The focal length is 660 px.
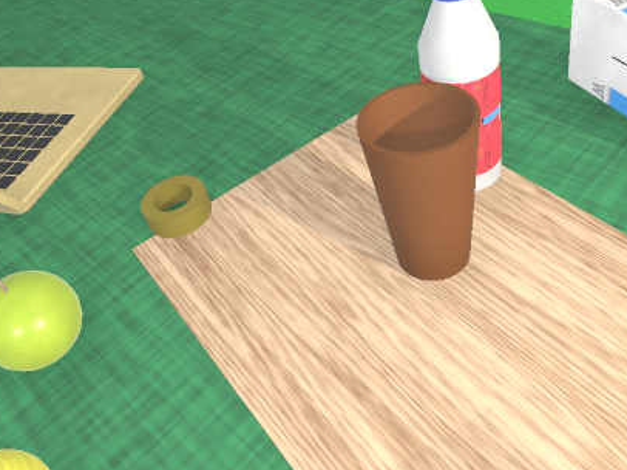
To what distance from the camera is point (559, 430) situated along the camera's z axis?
347 mm

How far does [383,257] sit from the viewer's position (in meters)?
0.46

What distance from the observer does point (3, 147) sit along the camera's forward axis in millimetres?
642

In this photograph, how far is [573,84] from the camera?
1.802 feet

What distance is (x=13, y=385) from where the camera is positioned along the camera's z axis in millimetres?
444

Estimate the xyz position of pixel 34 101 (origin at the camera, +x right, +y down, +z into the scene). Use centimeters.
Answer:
(-29.8, -14.3, 69.7)

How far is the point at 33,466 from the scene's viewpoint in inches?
13.74

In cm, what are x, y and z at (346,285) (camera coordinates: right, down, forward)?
(2.2, 3.3, 44.5)

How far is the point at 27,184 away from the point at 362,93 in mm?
314

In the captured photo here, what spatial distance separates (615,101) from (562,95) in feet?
0.14

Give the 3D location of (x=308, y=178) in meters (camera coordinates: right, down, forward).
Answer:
(-0.004, -0.046, 0.531)

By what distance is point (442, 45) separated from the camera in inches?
16.00

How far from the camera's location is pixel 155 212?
1.673ft

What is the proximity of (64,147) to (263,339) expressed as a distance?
31.7 cm

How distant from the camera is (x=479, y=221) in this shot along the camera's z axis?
46.1 centimetres
